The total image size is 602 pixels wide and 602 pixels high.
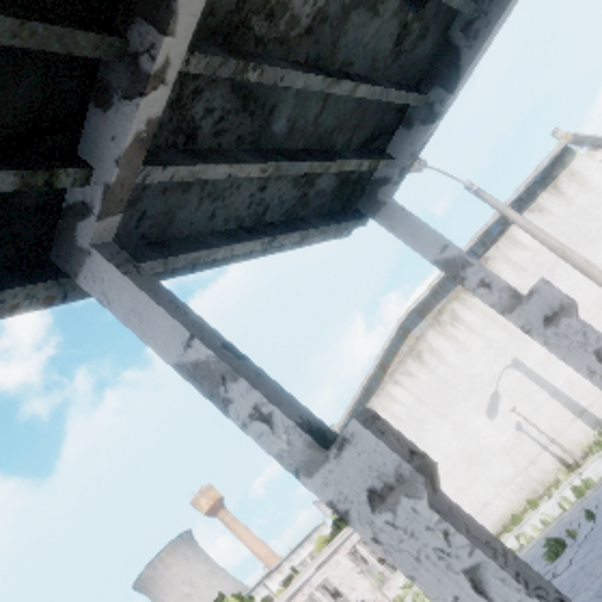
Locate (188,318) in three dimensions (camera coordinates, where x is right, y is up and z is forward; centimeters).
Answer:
(-96, -18, 583)

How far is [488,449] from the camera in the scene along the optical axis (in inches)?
1145

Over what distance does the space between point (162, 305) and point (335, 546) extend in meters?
41.1

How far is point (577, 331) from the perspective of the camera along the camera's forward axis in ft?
36.4

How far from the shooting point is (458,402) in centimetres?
2940

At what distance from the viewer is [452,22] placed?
37.7 feet

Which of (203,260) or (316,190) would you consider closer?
(203,260)

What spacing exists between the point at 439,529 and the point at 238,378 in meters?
1.91

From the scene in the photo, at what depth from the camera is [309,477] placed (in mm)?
5341

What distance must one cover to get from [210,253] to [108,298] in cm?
247

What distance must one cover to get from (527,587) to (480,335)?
24519mm

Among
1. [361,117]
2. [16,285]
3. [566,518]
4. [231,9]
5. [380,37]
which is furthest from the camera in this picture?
[566,518]

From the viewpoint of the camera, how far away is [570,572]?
16.8 meters

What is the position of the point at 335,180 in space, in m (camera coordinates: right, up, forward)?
(0.45, 1.70, 11.11)

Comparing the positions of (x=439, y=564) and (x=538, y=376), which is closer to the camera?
(x=439, y=564)

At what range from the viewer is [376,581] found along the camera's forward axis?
4380 centimetres

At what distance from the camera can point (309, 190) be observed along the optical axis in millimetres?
10524

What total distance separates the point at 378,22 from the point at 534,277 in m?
19.7

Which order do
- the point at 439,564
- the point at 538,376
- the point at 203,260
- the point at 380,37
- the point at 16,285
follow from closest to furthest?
the point at 439,564
the point at 16,285
the point at 203,260
the point at 380,37
the point at 538,376

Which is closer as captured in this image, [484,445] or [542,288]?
[542,288]

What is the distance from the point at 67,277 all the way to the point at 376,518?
11.4 feet

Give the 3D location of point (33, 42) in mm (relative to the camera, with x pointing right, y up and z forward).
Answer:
(-1757, 1625, 4709)

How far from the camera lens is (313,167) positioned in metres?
9.47
